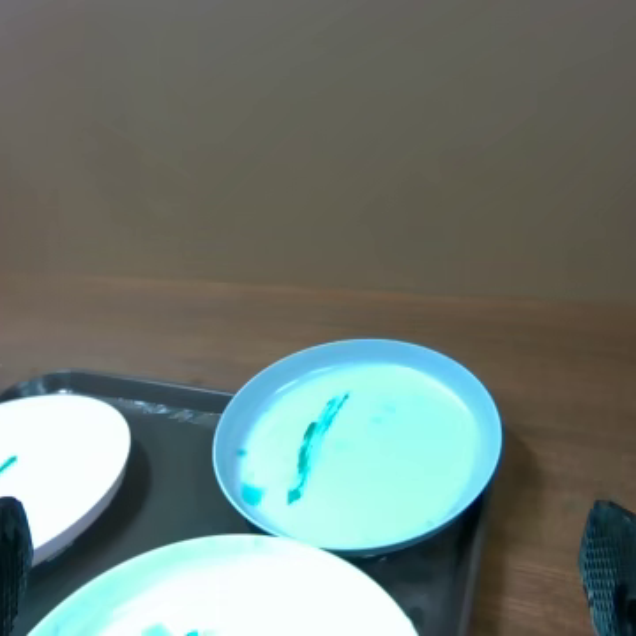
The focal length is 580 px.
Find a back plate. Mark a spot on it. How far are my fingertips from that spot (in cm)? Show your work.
Where the fingertips would meet: pixel (304, 526), depth ≈ 9.5 cm
Back plate: pixel (357, 440), depth ≈ 38.4 cm
Forward = object depth − fingertip depth = 38.4 − 9.5 = 28.9 cm
Right of the fingertips ≈ 3.5 cm
Down from the fingertips ≈ 4.9 cm
Straight-line distance = √(forward² + right² + down²) = √(28.9² + 3.5² + 4.9²) = 29.5 cm
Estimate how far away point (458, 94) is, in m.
0.534
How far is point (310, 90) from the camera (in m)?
0.579
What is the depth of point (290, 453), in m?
0.383
